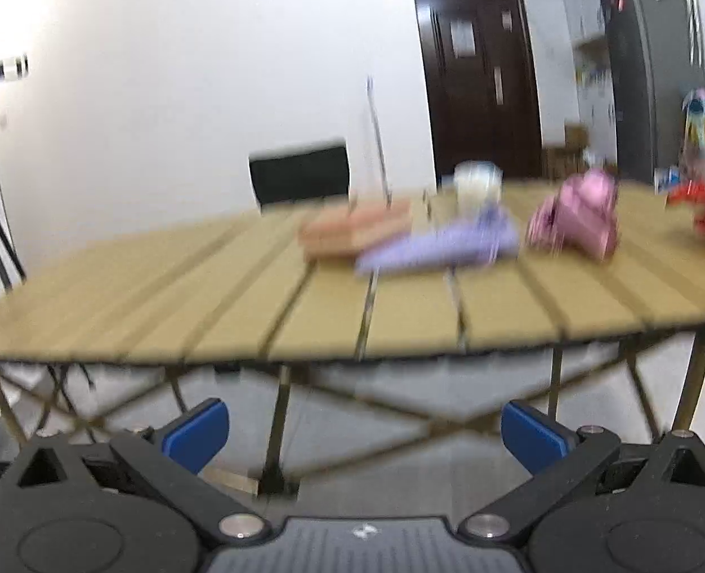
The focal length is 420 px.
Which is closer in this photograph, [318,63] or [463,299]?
[463,299]

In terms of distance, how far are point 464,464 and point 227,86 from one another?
6.157ft

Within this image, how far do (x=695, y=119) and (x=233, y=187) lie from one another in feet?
8.503

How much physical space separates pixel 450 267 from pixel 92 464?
30.6 cm

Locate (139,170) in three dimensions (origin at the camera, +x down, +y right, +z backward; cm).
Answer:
(-63.0, -115.0, -199.3)

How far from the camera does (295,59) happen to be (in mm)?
1726

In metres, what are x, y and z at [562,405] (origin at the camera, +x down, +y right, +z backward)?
(0.267, 0.476, -0.839)

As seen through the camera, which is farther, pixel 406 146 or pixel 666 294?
pixel 406 146

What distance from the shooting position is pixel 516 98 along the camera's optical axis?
3622 millimetres

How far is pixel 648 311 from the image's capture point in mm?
219

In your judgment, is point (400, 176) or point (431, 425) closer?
point (431, 425)

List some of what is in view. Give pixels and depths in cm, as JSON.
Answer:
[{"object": "purple wrapper", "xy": [439, 241], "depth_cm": 33.9}, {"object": "tan slatted folding table", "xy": [141, 292], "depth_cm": 40.9}, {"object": "crumpled pink wrapper", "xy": [583, 213], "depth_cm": 31.0}, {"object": "orange-pink packet", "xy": [355, 230], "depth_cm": 36.0}, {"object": "black chair", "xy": [301, 174], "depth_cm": 143.6}, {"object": "dark door", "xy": [478, 78], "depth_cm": 361.8}]

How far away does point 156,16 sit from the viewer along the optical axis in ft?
5.507

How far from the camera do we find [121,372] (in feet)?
0.863

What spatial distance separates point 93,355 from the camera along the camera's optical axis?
0.274 m

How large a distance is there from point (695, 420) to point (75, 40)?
3.157 meters

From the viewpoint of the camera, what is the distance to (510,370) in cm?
101.0

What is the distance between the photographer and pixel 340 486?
2.427ft
